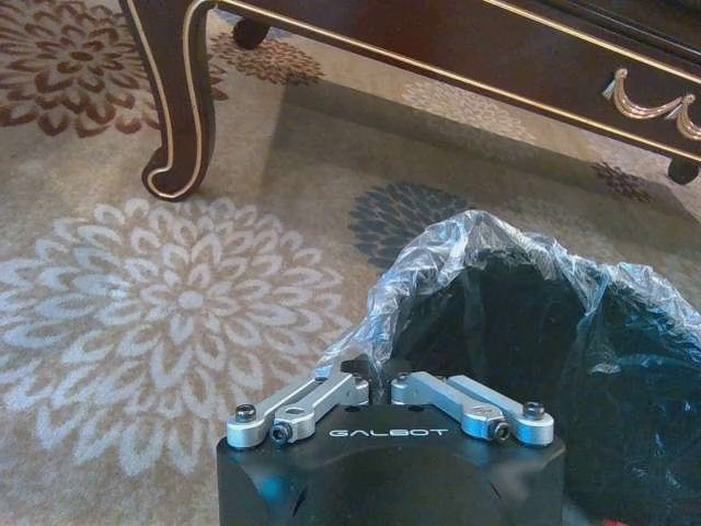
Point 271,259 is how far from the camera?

67.6cm

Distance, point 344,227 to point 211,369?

36.4cm

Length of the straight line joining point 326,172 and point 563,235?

57.4cm

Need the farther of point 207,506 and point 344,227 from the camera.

Point 344,227

